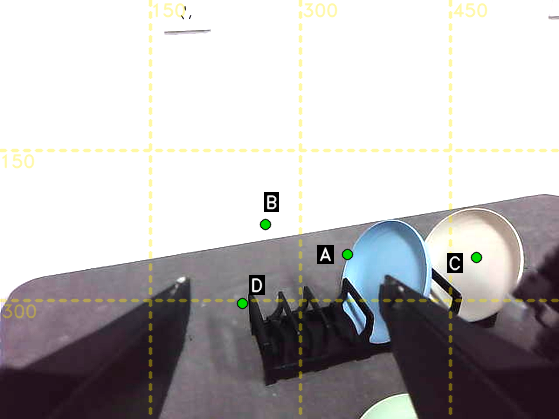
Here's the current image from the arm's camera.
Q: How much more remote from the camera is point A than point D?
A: Around 13.9 cm, I think.
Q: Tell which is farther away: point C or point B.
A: Point B is further.
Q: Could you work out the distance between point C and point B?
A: Around 46.4 cm.
